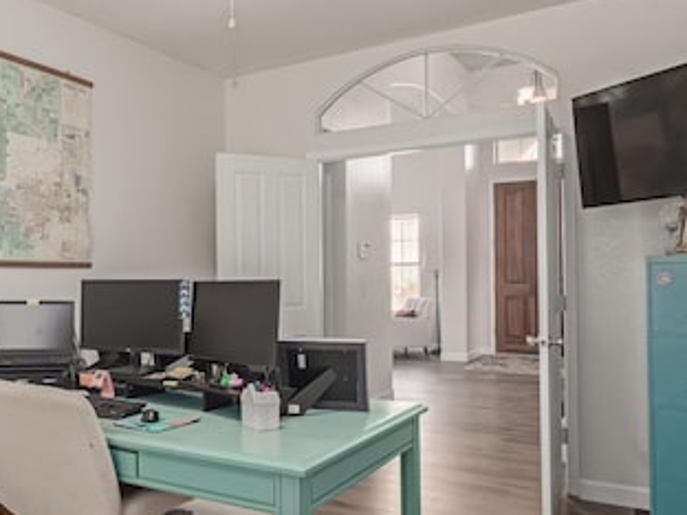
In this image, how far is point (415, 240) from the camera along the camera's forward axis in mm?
10603

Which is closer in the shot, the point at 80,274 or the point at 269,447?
the point at 269,447

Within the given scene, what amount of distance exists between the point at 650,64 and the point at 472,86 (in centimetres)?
93

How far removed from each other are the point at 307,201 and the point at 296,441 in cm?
280

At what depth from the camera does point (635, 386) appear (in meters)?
3.97

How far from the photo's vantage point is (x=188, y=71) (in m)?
4.50

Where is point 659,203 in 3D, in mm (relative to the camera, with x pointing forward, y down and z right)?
(3907, -279, 1599)

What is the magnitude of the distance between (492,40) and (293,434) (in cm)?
297

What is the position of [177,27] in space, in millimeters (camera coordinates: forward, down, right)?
(3830, -1378, -1001)

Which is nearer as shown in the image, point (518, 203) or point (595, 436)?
point (595, 436)

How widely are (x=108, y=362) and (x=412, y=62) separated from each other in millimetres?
2747

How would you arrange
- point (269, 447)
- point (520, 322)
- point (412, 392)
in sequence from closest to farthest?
1. point (269, 447)
2. point (412, 392)
3. point (520, 322)

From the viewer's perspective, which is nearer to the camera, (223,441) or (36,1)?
(223,441)

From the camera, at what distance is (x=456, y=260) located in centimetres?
1008

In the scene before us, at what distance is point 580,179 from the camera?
377cm

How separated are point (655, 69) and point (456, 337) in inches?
253

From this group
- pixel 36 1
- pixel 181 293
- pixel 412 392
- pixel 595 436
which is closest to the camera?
pixel 181 293

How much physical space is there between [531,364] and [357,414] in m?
7.48

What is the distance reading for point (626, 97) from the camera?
138 inches

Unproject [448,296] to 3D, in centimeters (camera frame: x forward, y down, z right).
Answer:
(1006, 57, 142)

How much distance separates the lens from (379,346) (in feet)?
20.9

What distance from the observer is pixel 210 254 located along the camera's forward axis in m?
4.70

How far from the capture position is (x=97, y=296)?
2.93 meters
